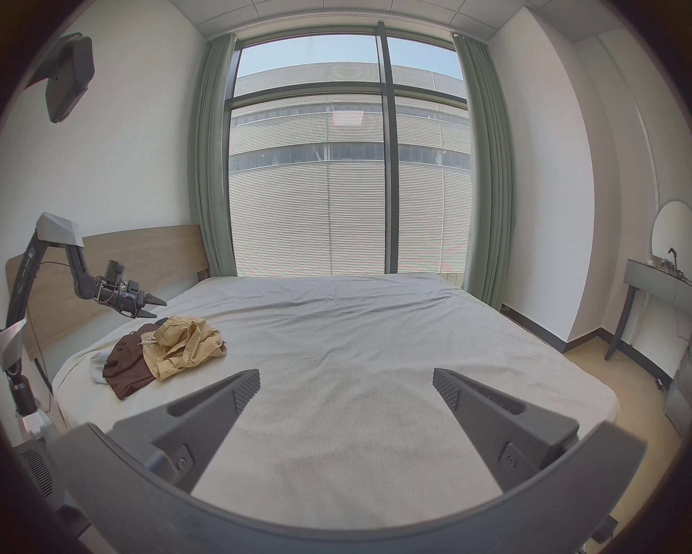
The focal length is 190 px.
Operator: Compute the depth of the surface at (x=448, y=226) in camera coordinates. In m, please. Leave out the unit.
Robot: 1.47
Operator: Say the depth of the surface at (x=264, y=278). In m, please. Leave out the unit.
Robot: 1.41
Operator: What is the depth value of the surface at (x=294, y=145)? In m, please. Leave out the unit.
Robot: 1.35
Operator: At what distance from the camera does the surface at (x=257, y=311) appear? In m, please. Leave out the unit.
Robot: 0.84
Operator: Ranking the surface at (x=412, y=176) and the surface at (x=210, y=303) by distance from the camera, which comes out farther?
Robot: surface at (x=412, y=176)
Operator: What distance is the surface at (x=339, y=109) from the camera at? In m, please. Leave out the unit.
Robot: 1.28
